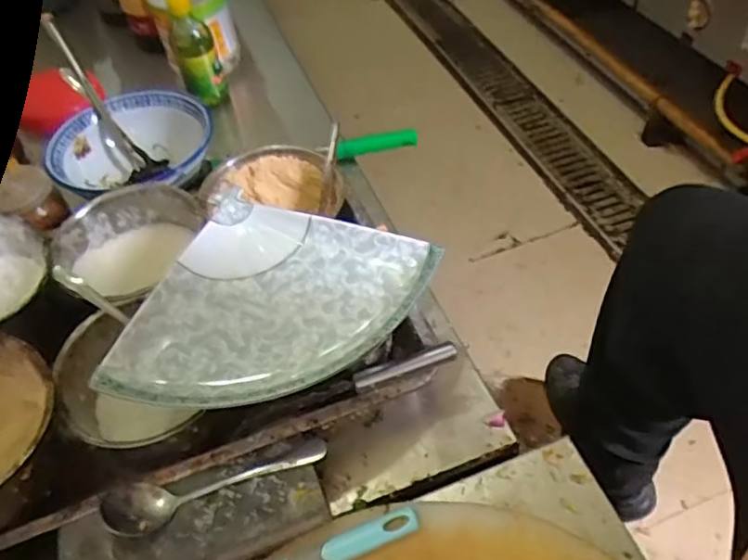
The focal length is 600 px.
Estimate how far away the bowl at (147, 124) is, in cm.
74.3
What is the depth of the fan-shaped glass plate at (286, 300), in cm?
50.7
